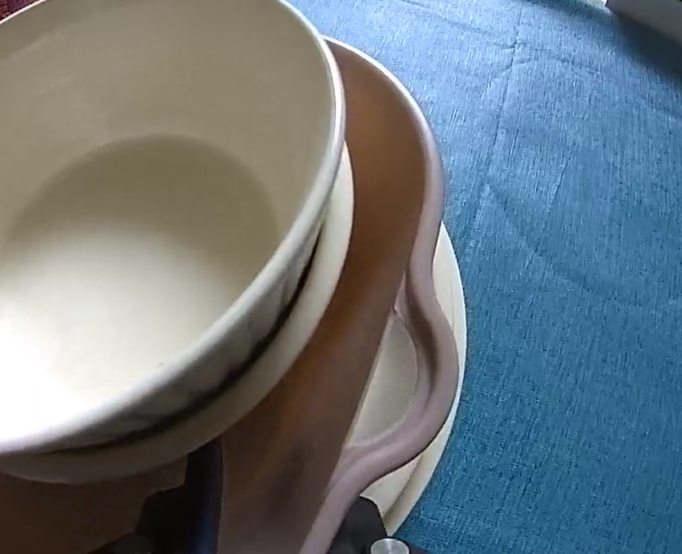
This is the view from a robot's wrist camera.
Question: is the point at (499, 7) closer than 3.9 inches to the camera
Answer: no

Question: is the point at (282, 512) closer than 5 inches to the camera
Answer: yes

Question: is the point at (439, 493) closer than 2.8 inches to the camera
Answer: no

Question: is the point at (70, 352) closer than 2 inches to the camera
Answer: no

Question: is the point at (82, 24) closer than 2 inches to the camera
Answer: no

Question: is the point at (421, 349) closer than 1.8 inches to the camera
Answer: no

